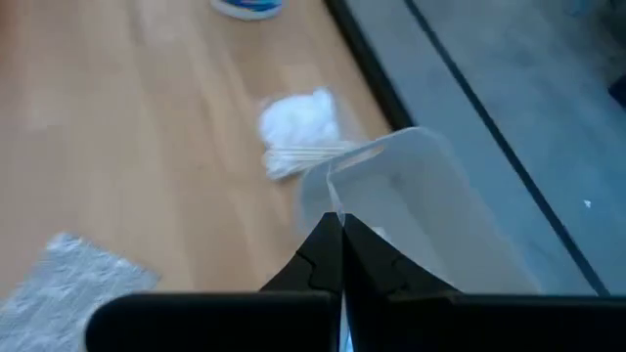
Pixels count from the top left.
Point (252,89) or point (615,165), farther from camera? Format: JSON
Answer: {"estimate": "point (615,165)"}
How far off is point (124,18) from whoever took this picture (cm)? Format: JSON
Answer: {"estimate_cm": 33.4}
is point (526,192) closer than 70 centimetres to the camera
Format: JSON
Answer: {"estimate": false}
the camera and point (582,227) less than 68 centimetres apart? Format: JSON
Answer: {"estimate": false}
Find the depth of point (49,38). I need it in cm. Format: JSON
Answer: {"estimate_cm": 30.3}
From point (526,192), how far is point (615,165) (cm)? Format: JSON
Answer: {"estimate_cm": 71.1}
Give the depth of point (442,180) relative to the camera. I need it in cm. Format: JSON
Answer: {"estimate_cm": 27.7}
